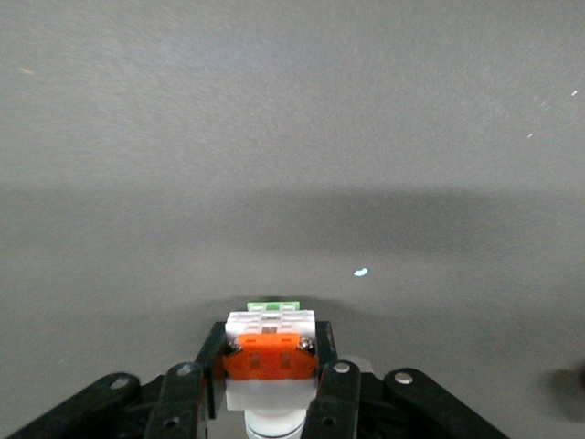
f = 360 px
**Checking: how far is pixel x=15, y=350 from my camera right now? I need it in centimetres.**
18.4 centimetres

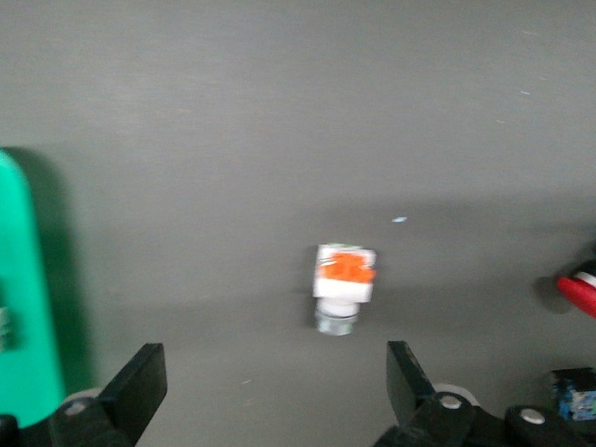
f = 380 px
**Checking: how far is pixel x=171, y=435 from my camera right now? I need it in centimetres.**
33.0 centimetres

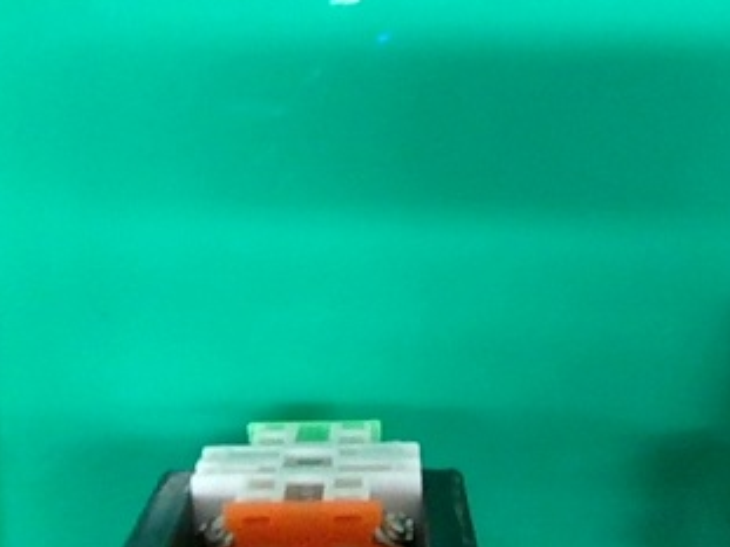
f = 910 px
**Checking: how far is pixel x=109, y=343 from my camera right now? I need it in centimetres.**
17.4 centimetres

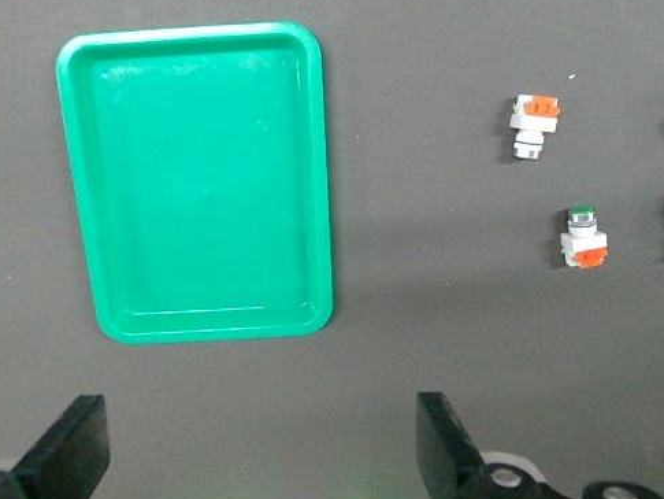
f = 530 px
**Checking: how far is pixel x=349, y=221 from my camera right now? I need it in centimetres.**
59.0 centimetres

